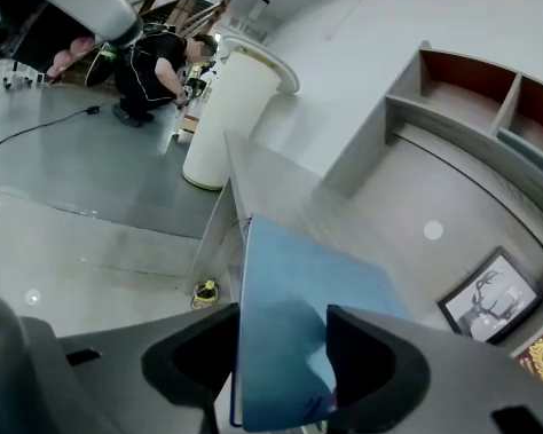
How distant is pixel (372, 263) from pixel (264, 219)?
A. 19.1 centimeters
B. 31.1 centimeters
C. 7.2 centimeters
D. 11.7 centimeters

A

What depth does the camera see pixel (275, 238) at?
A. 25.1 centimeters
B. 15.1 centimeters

B

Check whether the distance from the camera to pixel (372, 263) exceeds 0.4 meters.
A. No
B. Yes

A

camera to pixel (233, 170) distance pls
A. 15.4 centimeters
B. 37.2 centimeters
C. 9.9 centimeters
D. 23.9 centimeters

D

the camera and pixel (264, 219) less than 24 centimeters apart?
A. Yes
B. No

A

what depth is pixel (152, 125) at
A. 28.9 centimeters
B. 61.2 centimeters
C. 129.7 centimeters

C

